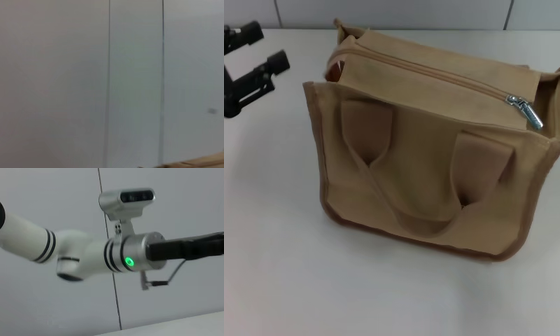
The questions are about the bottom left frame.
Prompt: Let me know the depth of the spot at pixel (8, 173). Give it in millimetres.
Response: 901

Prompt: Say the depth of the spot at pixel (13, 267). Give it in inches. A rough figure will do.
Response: 36

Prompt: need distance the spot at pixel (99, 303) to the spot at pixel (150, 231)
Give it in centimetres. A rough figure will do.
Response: 21

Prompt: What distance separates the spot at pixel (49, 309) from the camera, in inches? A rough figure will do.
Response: 37

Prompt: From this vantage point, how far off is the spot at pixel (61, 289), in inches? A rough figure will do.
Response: 37

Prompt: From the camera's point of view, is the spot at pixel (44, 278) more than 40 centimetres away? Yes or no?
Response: yes

